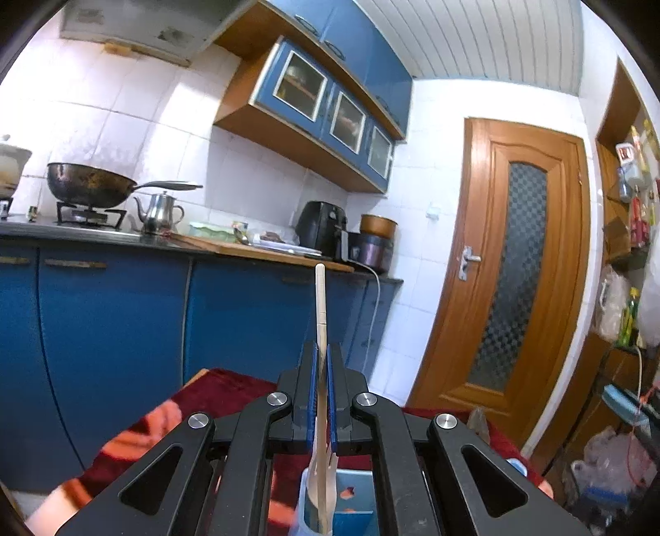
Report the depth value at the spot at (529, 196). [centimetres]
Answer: 100.2 centimetres
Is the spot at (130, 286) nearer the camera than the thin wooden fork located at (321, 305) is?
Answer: No
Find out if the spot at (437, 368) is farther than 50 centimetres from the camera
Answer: Yes
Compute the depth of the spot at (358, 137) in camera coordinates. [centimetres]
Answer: 121.0 centimetres
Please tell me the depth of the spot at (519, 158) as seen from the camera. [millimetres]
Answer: 1007 millimetres
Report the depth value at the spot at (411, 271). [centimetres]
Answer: 148.0 centimetres
